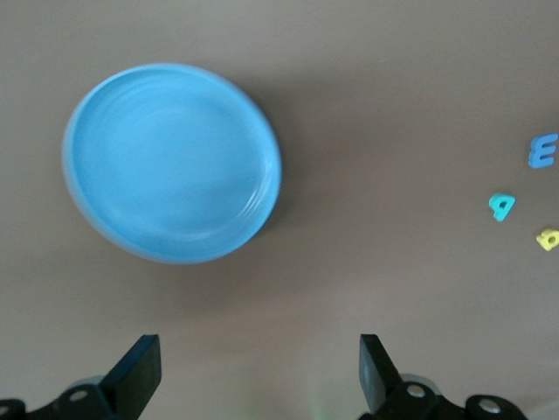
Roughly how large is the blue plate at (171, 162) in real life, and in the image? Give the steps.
True span ≈ 20.0 cm
Edges: (63, 163), (279, 163)
Span in the image = 279 − 63 = 216 px
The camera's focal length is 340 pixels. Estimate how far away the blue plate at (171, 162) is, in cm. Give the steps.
Depth = focal length × true span / span in the image = 340 × 20.0 / 216 = 31.5 cm
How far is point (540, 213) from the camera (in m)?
0.415
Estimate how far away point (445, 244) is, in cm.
42.0
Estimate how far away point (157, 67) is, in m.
0.281
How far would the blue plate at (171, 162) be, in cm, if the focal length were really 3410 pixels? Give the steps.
Depth = focal length × true span / span in the image = 3410 × 20.0 / 216 = 315.7 cm
